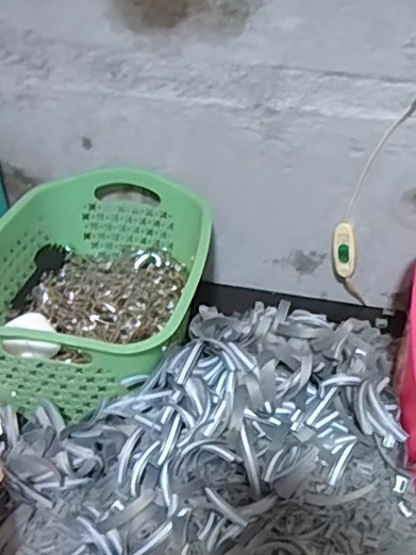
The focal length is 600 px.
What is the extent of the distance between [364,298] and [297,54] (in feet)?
0.88

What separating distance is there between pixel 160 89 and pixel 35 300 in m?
0.23

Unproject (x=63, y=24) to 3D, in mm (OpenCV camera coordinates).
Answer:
(-132, -221, 591)

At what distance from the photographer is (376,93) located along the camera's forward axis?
0.58 metres

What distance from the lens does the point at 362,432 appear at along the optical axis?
46.5 cm

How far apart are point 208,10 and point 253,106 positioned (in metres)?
0.09

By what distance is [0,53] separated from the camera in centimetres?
61.6

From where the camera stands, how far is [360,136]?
0.60 metres

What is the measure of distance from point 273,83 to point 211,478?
0.37 metres

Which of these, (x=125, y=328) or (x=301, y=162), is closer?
(x=125, y=328)

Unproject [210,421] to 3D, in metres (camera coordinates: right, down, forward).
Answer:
(0.002, 0.115, 0.457)

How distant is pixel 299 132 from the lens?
0.61 meters

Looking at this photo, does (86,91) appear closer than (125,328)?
No

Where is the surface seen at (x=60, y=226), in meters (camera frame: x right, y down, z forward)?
(-0.160, -0.049, 0.662)

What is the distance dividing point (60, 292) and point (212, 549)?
302 millimetres

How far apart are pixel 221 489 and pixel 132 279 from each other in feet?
0.87

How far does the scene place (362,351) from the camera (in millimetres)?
616

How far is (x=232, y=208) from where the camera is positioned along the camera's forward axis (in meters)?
0.68

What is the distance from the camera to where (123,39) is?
1.941 ft

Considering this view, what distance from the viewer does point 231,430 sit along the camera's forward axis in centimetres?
45.1
